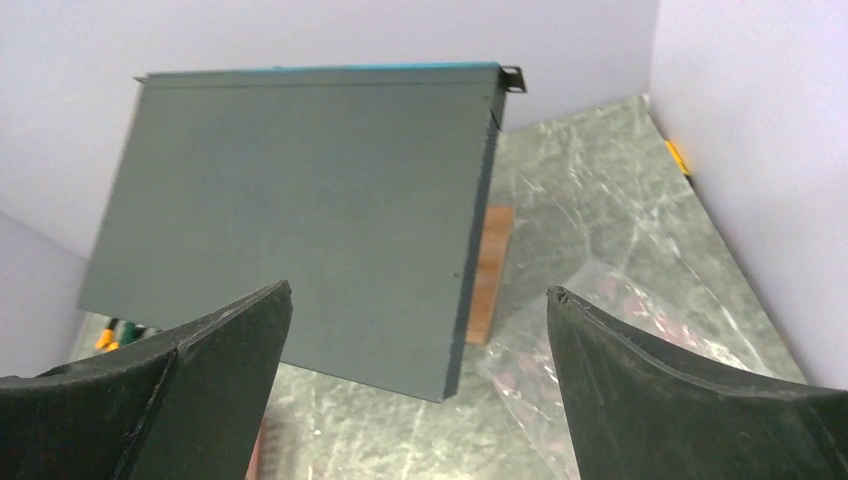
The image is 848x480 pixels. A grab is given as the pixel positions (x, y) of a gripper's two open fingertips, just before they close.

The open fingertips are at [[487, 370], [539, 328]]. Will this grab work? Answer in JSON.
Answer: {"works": false, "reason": "too_narrow"}

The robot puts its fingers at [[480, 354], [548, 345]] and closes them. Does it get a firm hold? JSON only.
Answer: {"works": true}

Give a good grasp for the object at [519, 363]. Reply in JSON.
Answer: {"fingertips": [[481, 366], [552, 368]]}

